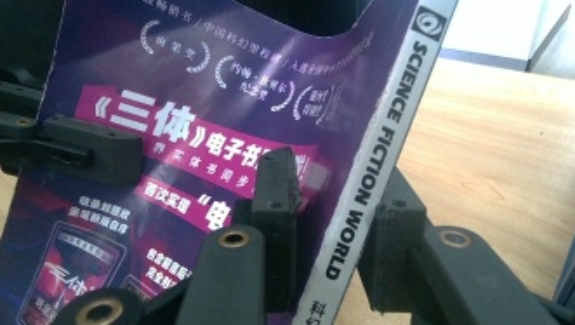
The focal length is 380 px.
Tell me which of the point at (158, 165) and the point at (388, 82) is more distant from the lens. Answer: Looks like the point at (158, 165).
How far away does the point at (449, 291) sit from the point where this was shot? Answer: About 2.4 inches from the camera.
Checking: how far is the point at (13, 108) from my camera right now? Answer: Close to 7.2 inches.
If I drew a straight line from the point at (433, 30) to the point at (13, 108), how long would it be? Answer: My estimate is 7.7 inches.
What's the range from the camera to the point at (219, 112)? Answer: 6.4 inches from the camera.
What depth does the camera see the point at (99, 101) at? Answer: Looks like 6.5 inches.
Estimate how far from the lens the point at (433, 30) is. Answer: The depth is 2.7 inches.
Estimate how far the point at (99, 101) lies from the point at (219, 112) in the physical scene. Answer: Roughly 2.1 inches in a straight line.
